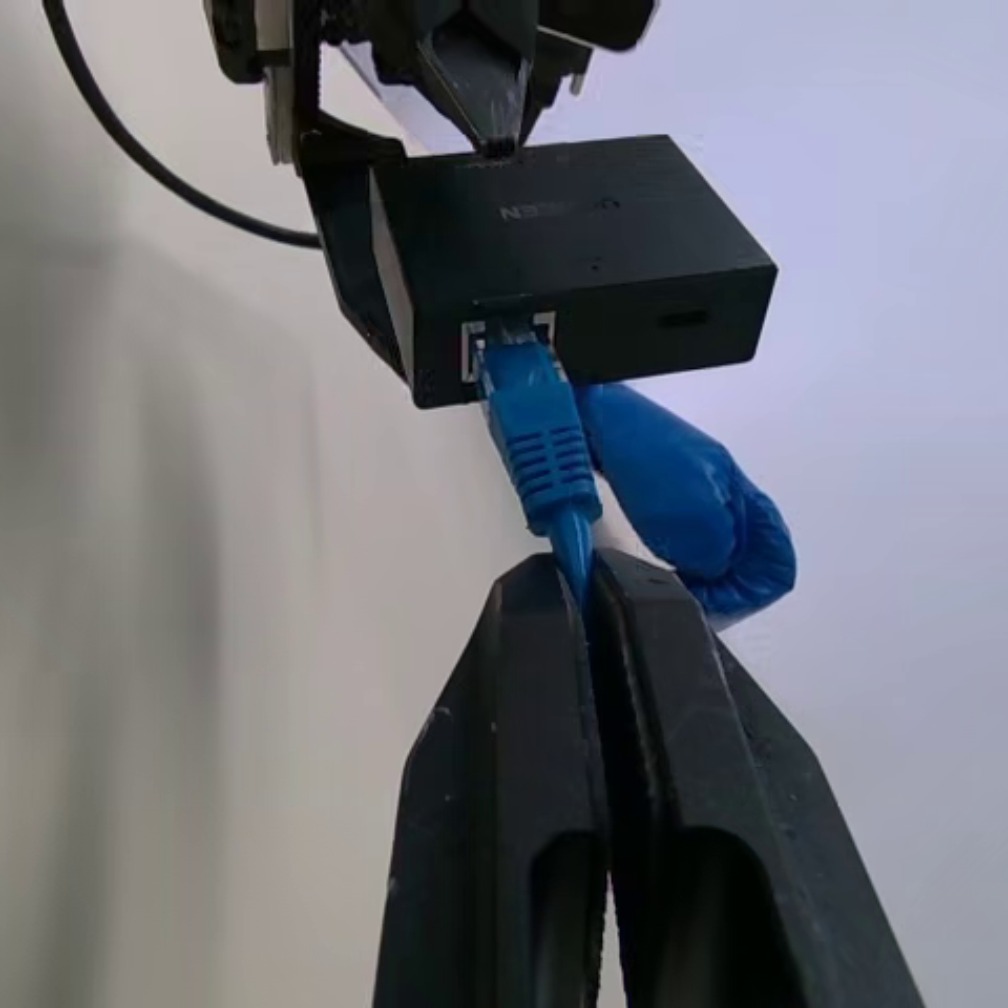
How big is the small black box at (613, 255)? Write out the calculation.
True size ≈ 6.5 cm
Opposite edges: (384, 288), (750, 236)
Size in pixels = √((750 − 384)² + (288 − 236)²) = 370 px
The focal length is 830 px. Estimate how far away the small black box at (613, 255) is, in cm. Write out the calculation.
Distance = focal length × true size / size in pixels = 830 × 6.5 / 370 = 14.6 cm
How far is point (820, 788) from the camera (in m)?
0.065
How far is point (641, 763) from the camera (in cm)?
6.5
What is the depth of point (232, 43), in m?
0.180
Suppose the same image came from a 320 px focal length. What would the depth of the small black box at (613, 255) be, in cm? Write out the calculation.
Distance = focal length × true size / size in pixels = 320 × 6.5 / 370 = 5.6 cm
